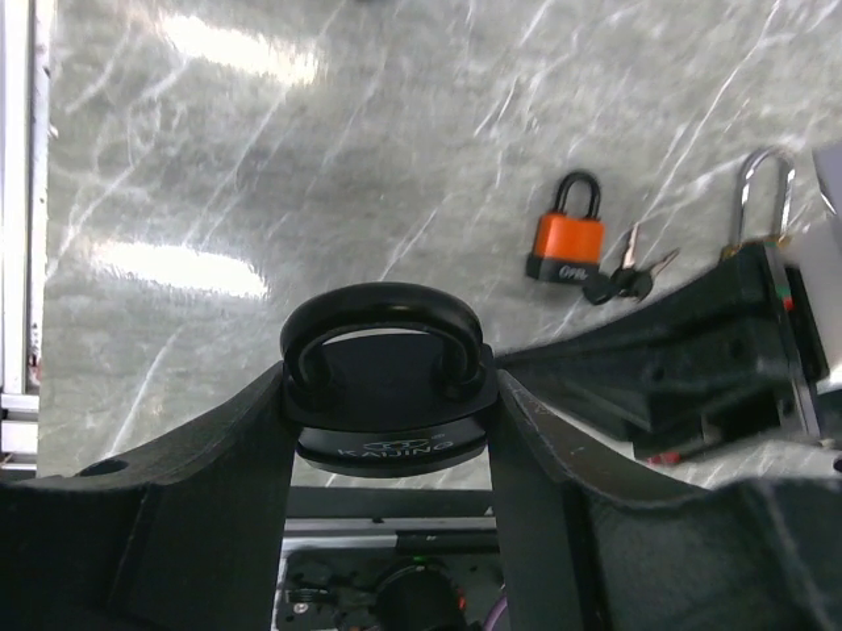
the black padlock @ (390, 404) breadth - 5 centimetres
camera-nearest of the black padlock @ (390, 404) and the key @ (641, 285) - the black padlock
